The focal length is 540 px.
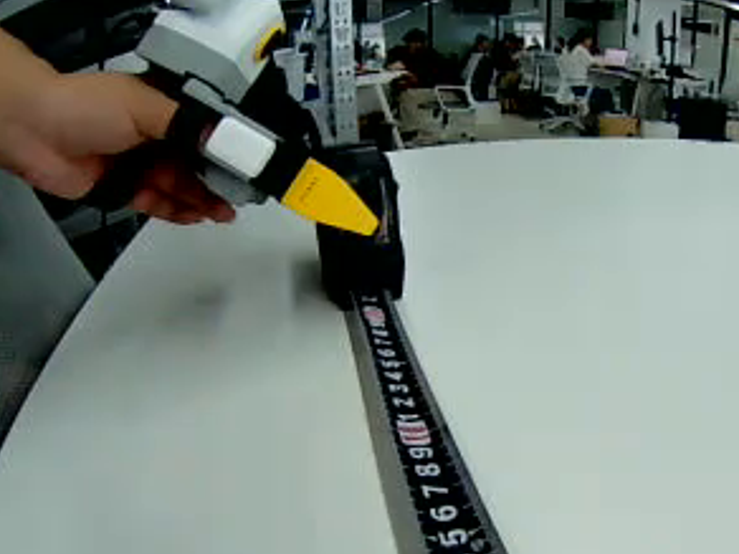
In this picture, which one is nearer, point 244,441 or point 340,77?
point 244,441

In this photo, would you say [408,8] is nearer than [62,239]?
No

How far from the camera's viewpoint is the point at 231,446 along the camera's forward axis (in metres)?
0.21

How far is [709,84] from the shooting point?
4458mm

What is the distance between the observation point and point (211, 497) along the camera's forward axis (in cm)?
18.4

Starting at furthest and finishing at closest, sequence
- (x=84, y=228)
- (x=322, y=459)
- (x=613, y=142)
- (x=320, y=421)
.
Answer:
1. (x=84, y=228)
2. (x=613, y=142)
3. (x=320, y=421)
4. (x=322, y=459)

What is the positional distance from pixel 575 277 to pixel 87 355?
312 mm

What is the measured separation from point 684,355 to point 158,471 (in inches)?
9.56

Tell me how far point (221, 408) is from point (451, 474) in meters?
0.12

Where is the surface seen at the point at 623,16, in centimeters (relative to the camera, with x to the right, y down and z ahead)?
(262.0, -318.8, 521.2)

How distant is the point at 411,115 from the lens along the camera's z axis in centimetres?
449.3

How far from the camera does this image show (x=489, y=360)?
9.36 inches

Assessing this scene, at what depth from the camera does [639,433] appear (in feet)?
0.58

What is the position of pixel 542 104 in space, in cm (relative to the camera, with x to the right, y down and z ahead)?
(157.3, -174.5, 490.0)

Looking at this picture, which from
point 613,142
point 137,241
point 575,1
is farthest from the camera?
point 575,1

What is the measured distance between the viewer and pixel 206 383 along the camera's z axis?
25.7 cm

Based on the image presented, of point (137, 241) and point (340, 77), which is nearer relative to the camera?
point (137, 241)

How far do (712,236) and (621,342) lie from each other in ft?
0.67

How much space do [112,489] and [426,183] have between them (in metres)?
0.43

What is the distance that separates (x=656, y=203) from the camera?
1.445ft

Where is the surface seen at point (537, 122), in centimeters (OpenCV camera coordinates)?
(149.8, -152.2, 481.3)

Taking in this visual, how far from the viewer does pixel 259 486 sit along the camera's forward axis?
0.19 metres

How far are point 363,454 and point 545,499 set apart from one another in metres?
0.07
